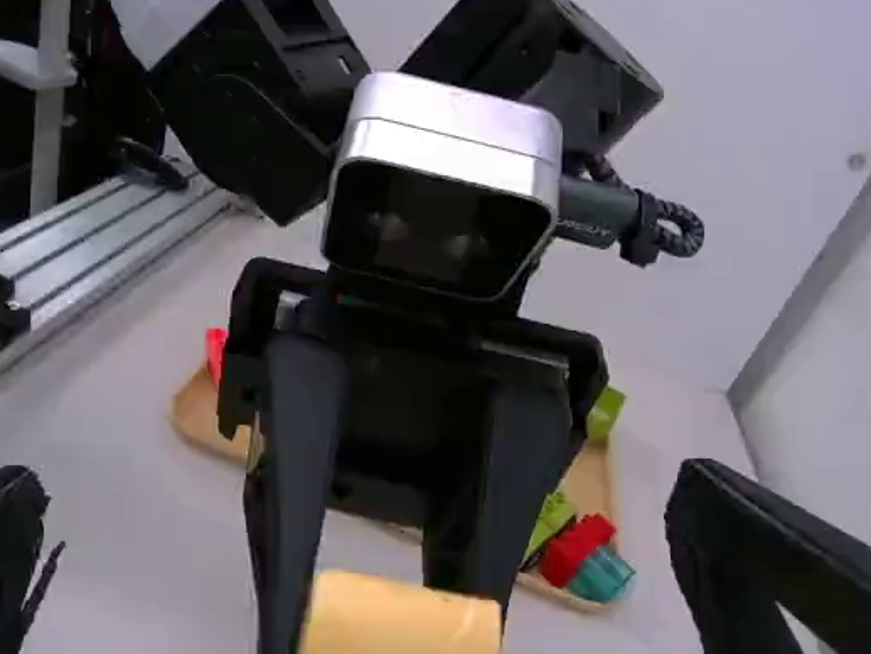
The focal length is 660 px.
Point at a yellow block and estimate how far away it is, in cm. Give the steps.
Pixel: (359, 612)
Edge pixels: (309, 612), (499, 612)
Span in pixels = 499 - 309 = 190 px
Actual span: about 3.3 cm
Distance from the camera = focal length * actual span / span in pixels = 660 * 3.3 / 190 = 11.5 cm
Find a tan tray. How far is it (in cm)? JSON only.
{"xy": [587, 481], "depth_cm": 60.7}
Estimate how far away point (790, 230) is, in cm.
72.0
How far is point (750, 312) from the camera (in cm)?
76.8
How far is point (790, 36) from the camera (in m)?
0.650
